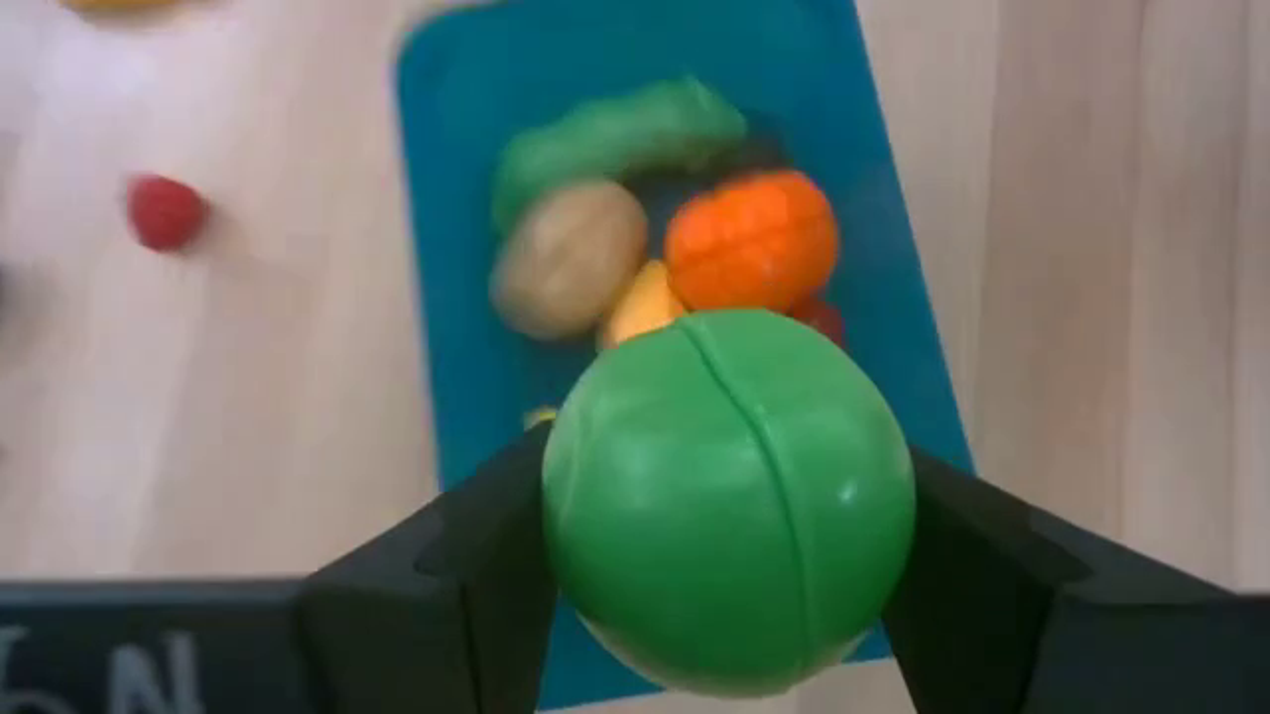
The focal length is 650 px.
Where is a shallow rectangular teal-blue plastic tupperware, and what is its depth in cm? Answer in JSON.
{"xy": [508, 60], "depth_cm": 19.5}
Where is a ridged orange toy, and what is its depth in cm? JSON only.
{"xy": [751, 235], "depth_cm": 18.8}
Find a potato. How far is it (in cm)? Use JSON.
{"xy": [570, 258], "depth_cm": 19.8}
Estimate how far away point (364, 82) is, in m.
0.261
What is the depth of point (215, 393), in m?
0.244
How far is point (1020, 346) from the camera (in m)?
0.226
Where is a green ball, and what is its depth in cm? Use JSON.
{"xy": [729, 467], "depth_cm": 7.7}
